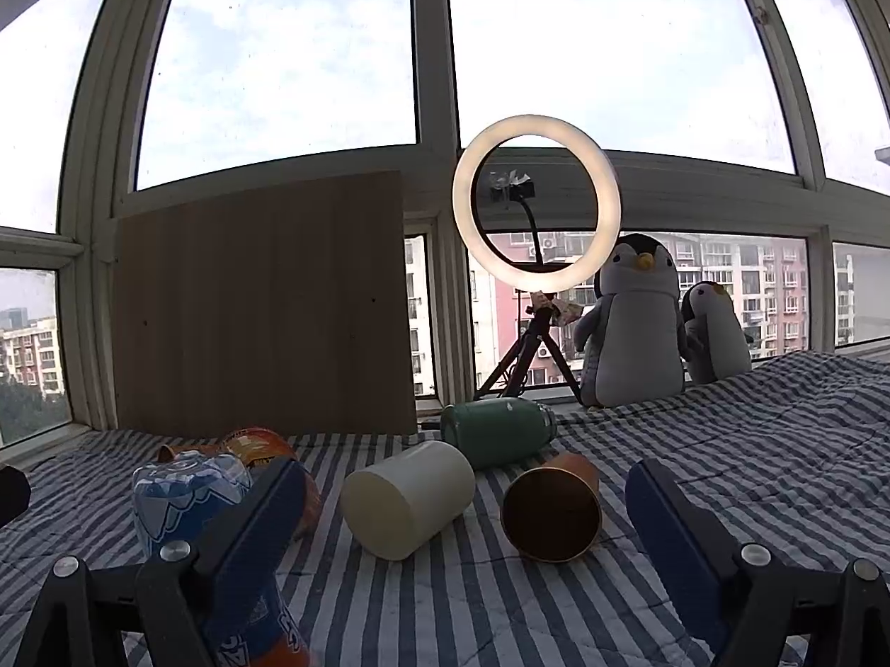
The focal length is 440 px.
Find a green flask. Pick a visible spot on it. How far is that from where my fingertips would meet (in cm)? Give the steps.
Where the fingertips would meet: pixel (465, 461), depth ≈ 12.9 cm
Green flask: pixel (495, 432), depth ≈ 45.1 cm
Ahead = object depth - fingertip depth = 45.1 - 12.9 = 32.2 cm
Right of the fingertips ≈ 3.3 cm
Down from the fingertips ≈ 6.0 cm
Distance = √(ahead² + right² + down²) = √(32.2² + 3.3² + 6.0²) = 32.9 cm
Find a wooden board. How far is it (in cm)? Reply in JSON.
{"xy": [258, 307], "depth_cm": 61.5}
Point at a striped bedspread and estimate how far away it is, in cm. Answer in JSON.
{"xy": [463, 653], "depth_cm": 19.1}
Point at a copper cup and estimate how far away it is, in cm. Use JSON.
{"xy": [550, 509], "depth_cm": 30.6}
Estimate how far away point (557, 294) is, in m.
0.648
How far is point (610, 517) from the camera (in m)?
0.324
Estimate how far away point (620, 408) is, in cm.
59.8
